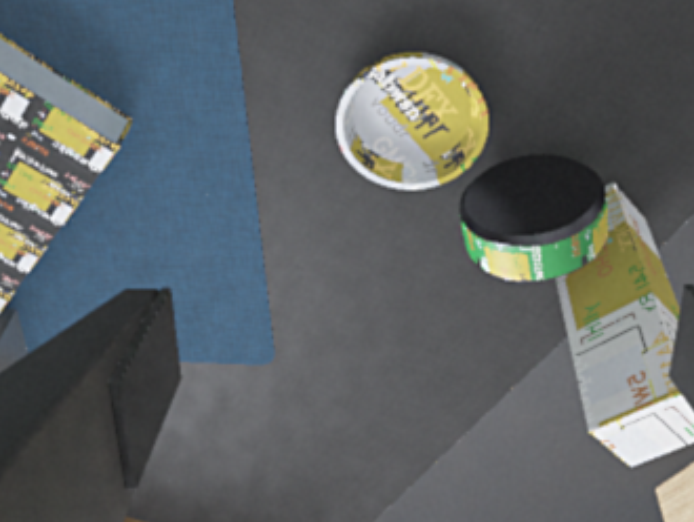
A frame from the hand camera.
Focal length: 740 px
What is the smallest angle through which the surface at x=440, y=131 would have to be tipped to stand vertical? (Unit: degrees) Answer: 90 degrees.
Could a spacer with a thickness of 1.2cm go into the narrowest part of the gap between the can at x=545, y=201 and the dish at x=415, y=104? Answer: Nope.
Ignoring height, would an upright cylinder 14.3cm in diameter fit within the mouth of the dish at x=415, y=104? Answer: Nope.
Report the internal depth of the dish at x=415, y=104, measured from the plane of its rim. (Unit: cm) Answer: 1.6cm.
